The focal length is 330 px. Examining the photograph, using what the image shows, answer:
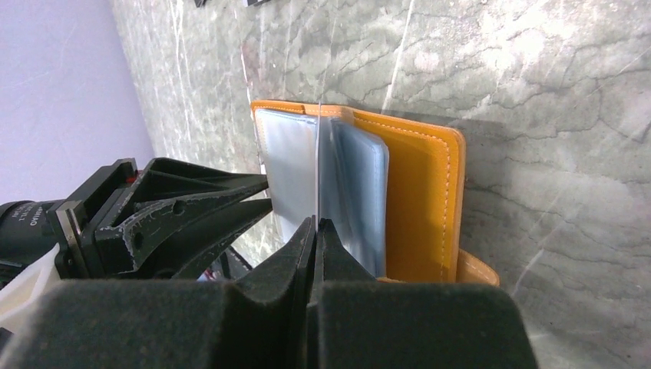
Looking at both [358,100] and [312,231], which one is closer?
[312,231]

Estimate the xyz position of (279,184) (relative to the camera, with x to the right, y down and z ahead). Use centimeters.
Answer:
(-3.2, 0.1, 20.8)

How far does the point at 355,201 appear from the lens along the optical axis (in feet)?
0.474

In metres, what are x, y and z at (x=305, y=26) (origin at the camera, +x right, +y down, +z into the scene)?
(-0.013, -0.077, 0.163)

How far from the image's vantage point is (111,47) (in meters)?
0.602

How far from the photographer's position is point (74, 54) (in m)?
0.574

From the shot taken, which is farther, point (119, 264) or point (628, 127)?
point (119, 264)

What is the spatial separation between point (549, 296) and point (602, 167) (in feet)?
0.150

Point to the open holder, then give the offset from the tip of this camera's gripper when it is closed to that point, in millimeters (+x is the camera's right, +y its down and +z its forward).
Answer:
(418, 200), offset (39, -12, -23)

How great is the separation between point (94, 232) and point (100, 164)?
62.0cm

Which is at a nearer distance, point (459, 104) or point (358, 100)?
point (459, 104)

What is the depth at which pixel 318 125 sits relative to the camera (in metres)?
0.154

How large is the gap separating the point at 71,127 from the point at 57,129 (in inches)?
0.83

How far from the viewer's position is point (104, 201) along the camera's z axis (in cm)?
17.4

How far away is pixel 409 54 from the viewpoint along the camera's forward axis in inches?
4.76

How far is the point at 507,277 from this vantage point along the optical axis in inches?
4.56

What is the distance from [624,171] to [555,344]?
0.063m

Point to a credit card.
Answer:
(318, 171)

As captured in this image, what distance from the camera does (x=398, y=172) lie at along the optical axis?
5.14 inches
